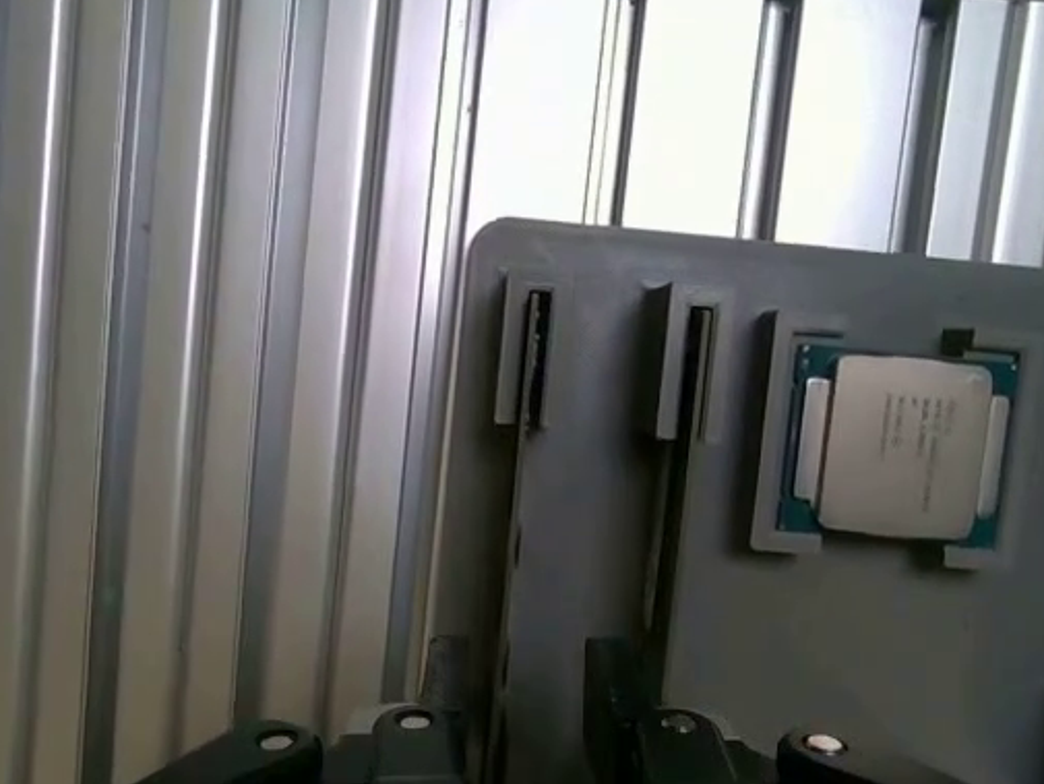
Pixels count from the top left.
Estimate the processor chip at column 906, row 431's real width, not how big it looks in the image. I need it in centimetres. approx. 3.8 centimetres
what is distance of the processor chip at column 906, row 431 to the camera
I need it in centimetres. approx. 18.9 centimetres
